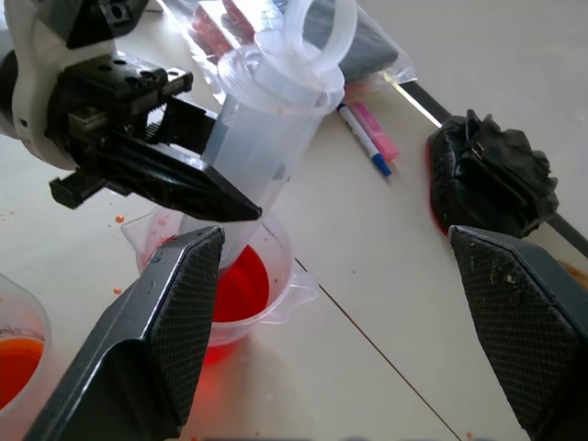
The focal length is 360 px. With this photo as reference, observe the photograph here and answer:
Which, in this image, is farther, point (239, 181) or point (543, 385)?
point (239, 181)

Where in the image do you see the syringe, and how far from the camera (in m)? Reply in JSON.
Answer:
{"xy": [265, 138], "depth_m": 0.147}

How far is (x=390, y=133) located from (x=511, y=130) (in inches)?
6.45

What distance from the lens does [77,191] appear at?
14.9cm

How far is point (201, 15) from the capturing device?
0.440 m

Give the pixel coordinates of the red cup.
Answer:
(233, 295)

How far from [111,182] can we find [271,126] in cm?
7.4

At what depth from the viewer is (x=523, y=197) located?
0.410 m

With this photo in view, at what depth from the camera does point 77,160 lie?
152 mm

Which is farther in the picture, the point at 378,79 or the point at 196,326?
the point at 378,79

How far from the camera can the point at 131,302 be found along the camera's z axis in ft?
0.215

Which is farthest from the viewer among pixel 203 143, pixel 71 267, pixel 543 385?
pixel 71 267

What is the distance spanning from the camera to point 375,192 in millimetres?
436

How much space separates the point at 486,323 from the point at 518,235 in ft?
1.336

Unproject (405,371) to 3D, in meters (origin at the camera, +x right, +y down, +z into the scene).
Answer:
(0.103, 0.134, 0.323)

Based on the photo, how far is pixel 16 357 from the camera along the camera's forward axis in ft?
0.692

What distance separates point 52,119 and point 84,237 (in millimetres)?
159

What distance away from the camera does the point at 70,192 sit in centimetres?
14.6

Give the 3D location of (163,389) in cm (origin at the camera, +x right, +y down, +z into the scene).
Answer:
(-2.2, 2.9, 6.3)
